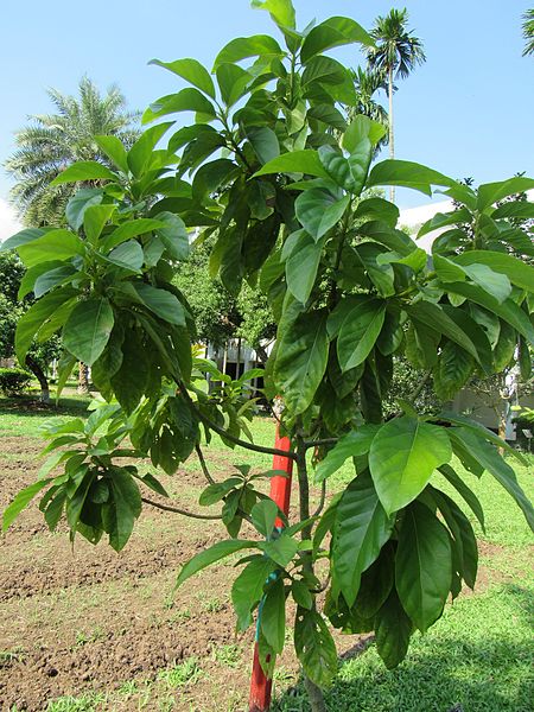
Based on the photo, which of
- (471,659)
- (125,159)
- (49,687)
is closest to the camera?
(125,159)

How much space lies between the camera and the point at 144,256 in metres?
0.88

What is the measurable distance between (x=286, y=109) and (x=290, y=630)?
8.16 ft

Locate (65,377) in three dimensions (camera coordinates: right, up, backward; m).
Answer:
(-0.38, -0.04, -1.07)

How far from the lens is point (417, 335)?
966mm

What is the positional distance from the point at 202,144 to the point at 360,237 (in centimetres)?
34

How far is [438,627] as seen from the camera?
3033 mm

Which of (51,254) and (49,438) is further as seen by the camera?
(49,438)

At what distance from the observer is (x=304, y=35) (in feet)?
3.25

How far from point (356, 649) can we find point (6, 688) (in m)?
1.58

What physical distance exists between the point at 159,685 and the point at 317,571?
1470 mm

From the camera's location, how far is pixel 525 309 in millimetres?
1146

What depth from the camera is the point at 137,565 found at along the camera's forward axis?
353cm

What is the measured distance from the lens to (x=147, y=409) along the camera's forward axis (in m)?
1.46

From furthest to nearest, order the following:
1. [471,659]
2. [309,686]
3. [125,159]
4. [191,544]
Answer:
[191,544], [471,659], [309,686], [125,159]

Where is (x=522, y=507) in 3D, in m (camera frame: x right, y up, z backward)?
(0.30, -0.18, -0.67)

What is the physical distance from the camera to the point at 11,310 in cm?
983

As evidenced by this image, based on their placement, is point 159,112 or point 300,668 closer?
point 159,112

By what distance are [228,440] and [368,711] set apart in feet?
4.88

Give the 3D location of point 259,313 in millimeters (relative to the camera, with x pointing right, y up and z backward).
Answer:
(-162, 883, -11758)

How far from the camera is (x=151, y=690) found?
2277 mm

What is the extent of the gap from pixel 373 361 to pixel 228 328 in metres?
13.3

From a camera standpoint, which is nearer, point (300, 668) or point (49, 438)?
point (49, 438)
